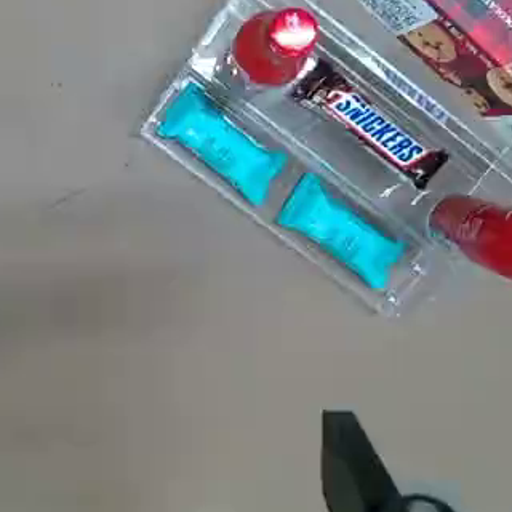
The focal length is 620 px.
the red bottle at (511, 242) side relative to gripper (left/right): right
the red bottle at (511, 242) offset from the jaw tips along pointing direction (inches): 11
